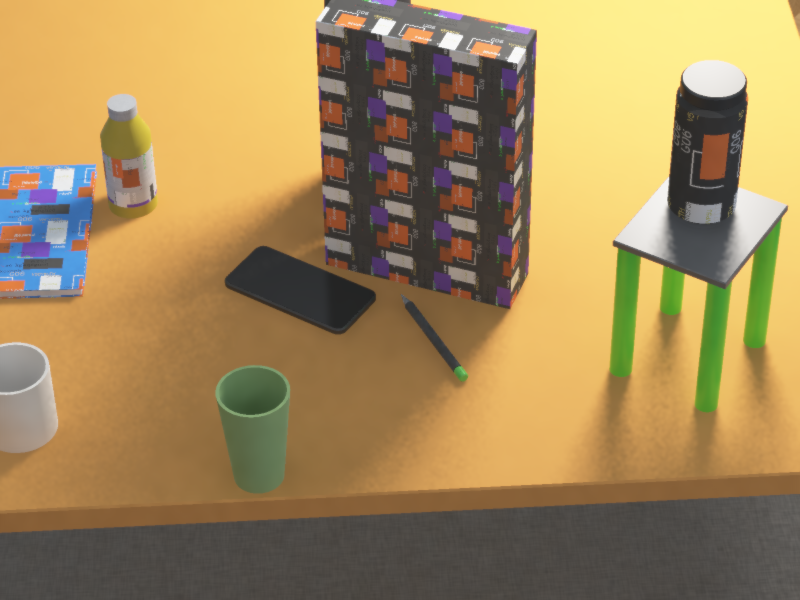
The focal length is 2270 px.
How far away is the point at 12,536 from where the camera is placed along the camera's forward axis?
3181 millimetres

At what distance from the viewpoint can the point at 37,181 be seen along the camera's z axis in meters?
2.440

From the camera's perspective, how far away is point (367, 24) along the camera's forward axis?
84.24 inches

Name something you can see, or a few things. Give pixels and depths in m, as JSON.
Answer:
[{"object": "jar", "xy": [707, 142], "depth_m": 2.055}, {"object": "phone", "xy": [300, 289], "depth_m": 2.308}]

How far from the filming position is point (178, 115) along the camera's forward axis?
2542mm

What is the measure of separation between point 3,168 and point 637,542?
1.141 metres

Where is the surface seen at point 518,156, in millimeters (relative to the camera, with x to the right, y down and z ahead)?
(114, -138, 2177)

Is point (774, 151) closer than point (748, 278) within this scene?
No

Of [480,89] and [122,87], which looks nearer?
[480,89]

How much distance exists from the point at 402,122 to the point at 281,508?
0.389 metres

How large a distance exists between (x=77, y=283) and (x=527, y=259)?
45.9 cm

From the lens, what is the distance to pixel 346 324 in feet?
7.443

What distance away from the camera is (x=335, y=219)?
2302 mm

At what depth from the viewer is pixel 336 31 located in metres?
2.144

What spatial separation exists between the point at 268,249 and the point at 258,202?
3.49 inches

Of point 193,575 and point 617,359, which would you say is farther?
point 193,575

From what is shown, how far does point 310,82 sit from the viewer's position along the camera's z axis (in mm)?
2586

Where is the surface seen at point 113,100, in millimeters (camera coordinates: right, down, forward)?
(-296, -206, 2342)
